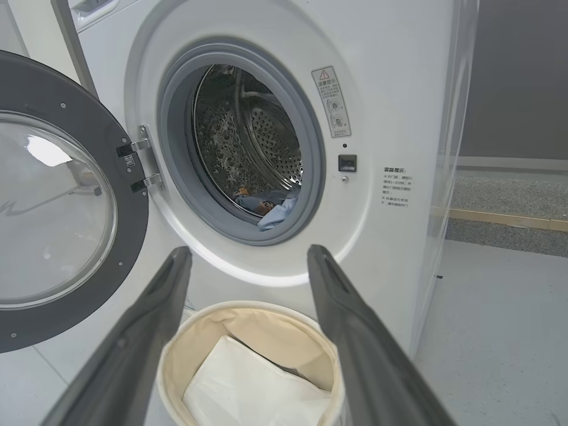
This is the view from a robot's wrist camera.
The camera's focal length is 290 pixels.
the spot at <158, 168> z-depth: 59.2 centimetres
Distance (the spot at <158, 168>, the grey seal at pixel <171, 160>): 5.8 centimetres
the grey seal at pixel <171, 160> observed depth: 55.7 centimetres
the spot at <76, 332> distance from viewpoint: 80.5 centimetres
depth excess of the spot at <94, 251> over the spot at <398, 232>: 13.2 centimetres
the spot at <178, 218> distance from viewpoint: 63.9 centimetres
